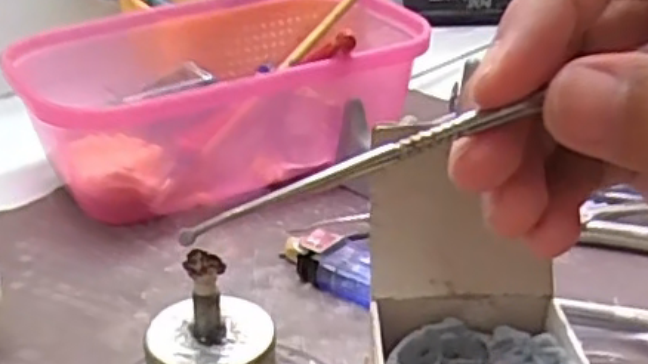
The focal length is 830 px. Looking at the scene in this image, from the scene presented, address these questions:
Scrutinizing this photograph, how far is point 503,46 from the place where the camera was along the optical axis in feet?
0.531

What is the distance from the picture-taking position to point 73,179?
368 mm

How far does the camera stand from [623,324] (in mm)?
277

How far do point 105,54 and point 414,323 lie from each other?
243mm

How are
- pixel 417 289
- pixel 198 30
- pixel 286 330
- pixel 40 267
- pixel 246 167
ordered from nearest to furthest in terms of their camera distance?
pixel 417 289
pixel 286 330
pixel 40 267
pixel 246 167
pixel 198 30

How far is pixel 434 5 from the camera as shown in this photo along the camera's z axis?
0.644 meters

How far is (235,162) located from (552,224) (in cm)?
23.2

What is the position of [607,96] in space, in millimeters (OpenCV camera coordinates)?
(52, -16, 160)

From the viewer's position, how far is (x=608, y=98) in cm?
16.0

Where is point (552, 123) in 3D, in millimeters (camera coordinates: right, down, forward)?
(43, -11, 162)

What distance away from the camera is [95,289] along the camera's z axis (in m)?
0.320

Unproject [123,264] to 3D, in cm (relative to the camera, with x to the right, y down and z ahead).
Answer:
(-8.3, 3.4, 33.6)

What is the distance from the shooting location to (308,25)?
490mm

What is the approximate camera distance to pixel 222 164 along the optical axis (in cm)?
38.9

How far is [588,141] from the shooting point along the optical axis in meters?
0.162

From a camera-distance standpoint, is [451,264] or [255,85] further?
[255,85]

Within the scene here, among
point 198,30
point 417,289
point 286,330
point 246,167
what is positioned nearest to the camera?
point 417,289

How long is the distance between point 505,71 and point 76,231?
25.4 centimetres

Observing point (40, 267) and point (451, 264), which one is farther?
point (40, 267)

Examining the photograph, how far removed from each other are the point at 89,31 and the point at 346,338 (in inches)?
8.77

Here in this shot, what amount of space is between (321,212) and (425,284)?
0.433 feet

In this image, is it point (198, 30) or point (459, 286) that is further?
point (198, 30)

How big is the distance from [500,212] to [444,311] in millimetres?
80
